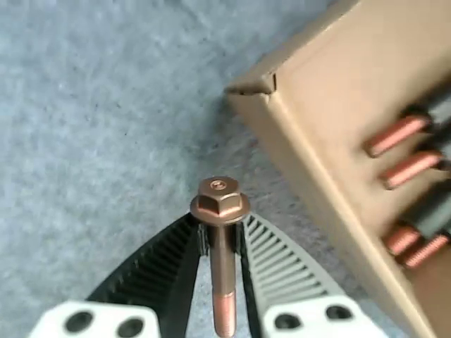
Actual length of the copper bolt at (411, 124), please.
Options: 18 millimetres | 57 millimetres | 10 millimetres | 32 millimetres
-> 32 millimetres
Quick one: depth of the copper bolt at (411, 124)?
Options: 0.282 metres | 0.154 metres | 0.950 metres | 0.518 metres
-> 0.154 metres
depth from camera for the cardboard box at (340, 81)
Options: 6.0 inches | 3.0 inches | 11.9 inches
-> 6.0 inches
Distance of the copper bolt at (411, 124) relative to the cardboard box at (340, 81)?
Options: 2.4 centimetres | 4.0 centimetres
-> 4.0 centimetres
